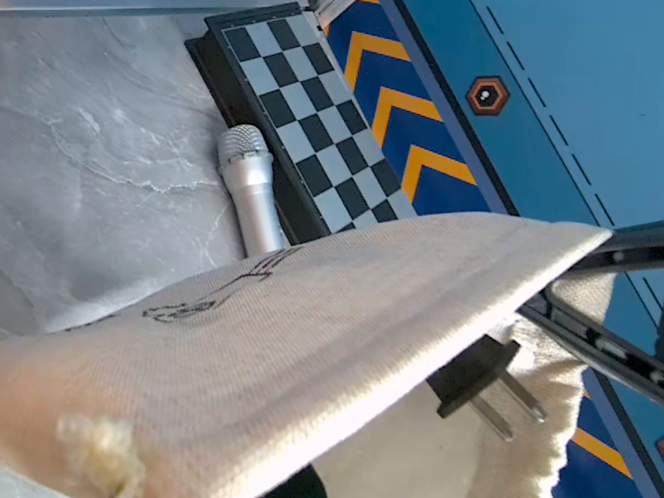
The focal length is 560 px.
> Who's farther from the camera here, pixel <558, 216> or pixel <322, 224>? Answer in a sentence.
Of pixel <558, 216> and pixel <322, 224>, the camera is farther from pixel <558, 216>.
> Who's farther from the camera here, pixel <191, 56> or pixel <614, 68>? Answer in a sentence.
Of pixel <191, 56> and pixel <614, 68>, the camera is farther from pixel <614, 68>.
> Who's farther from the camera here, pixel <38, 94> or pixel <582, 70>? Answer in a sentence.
Of pixel <38, 94> and pixel <582, 70>, the camera is farther from pixel <582, 70>.
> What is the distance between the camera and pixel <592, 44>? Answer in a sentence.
Along the camera's viewing axis, pixel <592, 44> is 66.6cm out.
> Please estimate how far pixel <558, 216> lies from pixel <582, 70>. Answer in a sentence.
The estimated distance from pixel <582, 70> to pixel <558, 216> is 14.9cm.
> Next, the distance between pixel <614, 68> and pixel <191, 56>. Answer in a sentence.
distance from pixel <614, 68> to pixel <191, 56> is roughly 42.4cm
